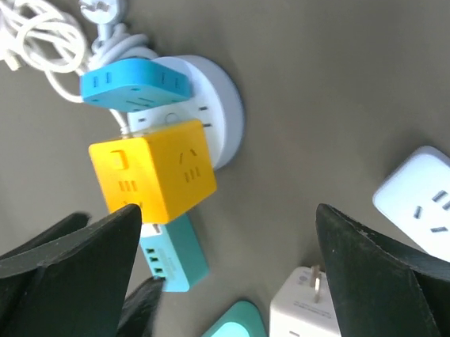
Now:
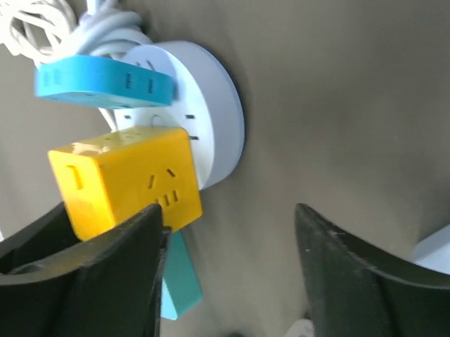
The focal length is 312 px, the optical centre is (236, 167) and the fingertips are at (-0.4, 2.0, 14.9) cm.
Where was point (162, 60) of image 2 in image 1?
[179, 66]
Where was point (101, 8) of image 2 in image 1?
[114, 33]
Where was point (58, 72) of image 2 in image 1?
[109, 74]
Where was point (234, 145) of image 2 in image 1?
[237, 131]
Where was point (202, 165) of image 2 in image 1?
[214, 147]
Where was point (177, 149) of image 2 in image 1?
[197, 133]
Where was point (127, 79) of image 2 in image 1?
[162, 77]
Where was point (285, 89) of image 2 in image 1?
[275, 84]
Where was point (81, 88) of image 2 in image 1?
[133, 82]
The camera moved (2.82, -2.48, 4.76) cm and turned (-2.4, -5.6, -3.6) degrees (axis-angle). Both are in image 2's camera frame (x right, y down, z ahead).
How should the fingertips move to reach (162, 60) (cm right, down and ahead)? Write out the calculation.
Same point in image 1: (179, 66)
Lens distortion: small
Corrected for the turn = (179, 66) rotated by (2.4, 5.6, 3.6) degrees = (216, 50)
Disparity in x = 216 - 162 = 54 px
Pixels from centre = 216 - 236 = -20 px
Depth = (focal length * move right - pixels from centre * move ahead) / disparity = (312 * 2.82 - (-20) * 4.76) / 54 = (879.84 - (-95.2)) / 54 = 975.04 / 54 = 18.1 cm
Right of the camera = (x - centre x) * depth / focal length = (162 - 236) * 18.1 / 312 = -4.3 cm
Down from the camera = (y - centre y) * depth / focal length = (60 - 167) * 18.1 / 312 = -6.2 cm
Offset = (right, down, depth) - fingertips = (-4.3, -6.2, 18.1) - (-0.4, 2.0, 14.9) = (-3.9, -8.2, 3.2) cm
Is that point where the fingertips would close? no
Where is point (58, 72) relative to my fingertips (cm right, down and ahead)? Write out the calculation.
Same point in image 1: (109, 74)
Lens distortion: small
Corrected for the turn = (109, 74) rotated by (2.4, 5.6, 3.6) degrees = (148, 56)
Disparity in x = 148 - 58 = 90 px
Pixels from centre = 148 - 236 = -88 px
Depth = (focal length * move right - pixels from centre * move ahead) / disparity = (312 * 2.82 - (-88) * 4.76) / 90 = (879.84 - (-418.88)) / 90 = 1298.72 / 90 = 14.4 cm
Right of the camera = (x - centre x) * depth / focal length = (58 - 236) * 14.4 / 312 = -8.2 cm
Down from the camera = (y - centre y) * depth / focal length = (72 - 167) * 14.4 / 312 = -4.4 cm
Offset = (right, down, depth) - fingertips = (-8.2, -4.4, 14.4) - (-0.4, 2.0, 14.9) = (-7.8, -6.4, -0.5) cm
Is that point where the fingertips would close? no
